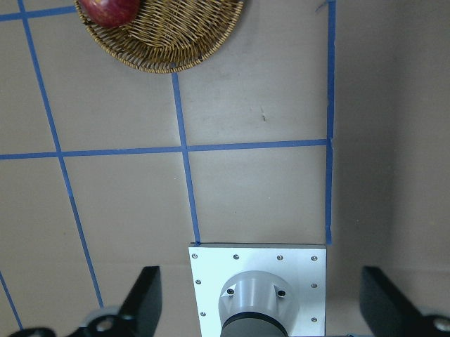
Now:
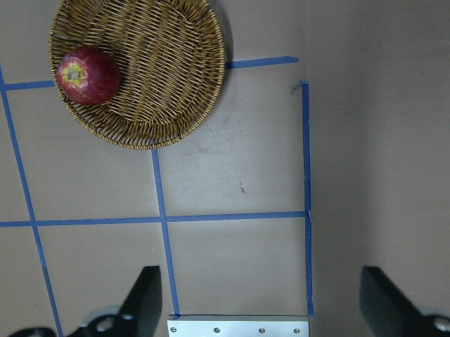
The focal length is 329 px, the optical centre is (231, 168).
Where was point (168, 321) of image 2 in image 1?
[189, 248]
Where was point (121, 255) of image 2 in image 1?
[145, 185]
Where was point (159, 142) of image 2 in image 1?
[180, 66]
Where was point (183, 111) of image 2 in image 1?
[204, 34]
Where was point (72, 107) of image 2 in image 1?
[92, 30]
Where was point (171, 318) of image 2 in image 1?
[193, 245]
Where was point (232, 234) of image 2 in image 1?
[252, 164]
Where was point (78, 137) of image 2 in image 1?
[99, 65]
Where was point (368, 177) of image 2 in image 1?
[394, 103]
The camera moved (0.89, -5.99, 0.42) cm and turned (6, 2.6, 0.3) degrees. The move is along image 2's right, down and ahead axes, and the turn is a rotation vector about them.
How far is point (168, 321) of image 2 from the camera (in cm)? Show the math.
Same point in image 1: (189, 248)
Lens distortion: small
With the camera's turn undone = (189, 248) rotated by (-6, -2.6, -0.3) degrees = (173, 287)
Shift in y = 287 - 321 = -34 px
Pixels from centre = 287 - 168 = 119 px
Depth = (focal length * move down - pixels from centre * move ahead) / shift = (329 * (-5.99) - 119 * 0.42) / (-34) = (-1970.71 - 49.98) / (-34) = -2020.69 / (-34) = 59.4 cm
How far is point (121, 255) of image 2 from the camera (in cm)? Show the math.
Same point in image 1: (145, 185)
Lens distortion: small
With the camera's turn undone = (145, 185) rotated by (-6, -2.6, -0.3) degrees = (128, 221)
Shift in y = 221 - 255 = -34 px
Pixels from centre = 221 - 168 = 53 px
Depth = (focal length * move down - pixels from centre * move ahead) / shift = (329 * (-5.99) - 53 * 0.42) / (-34) = (-1970.71 - 22.26) / (-34) = -1992.97 / (-34) = 58.6 cm
